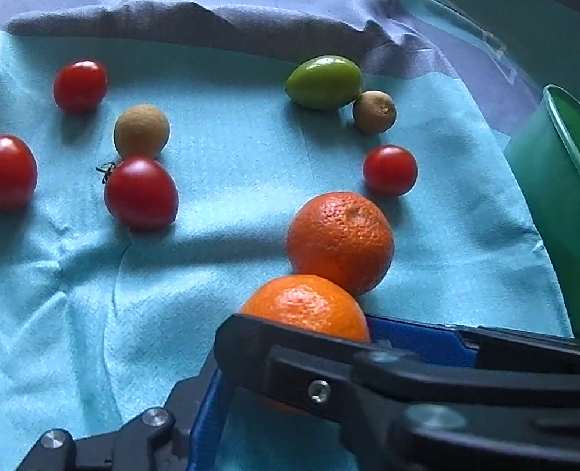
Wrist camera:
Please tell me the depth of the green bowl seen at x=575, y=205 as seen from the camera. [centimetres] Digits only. 14.4
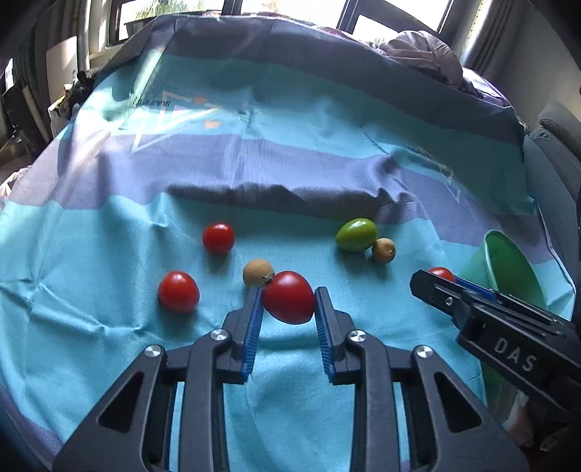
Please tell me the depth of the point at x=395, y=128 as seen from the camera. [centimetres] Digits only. 46.4
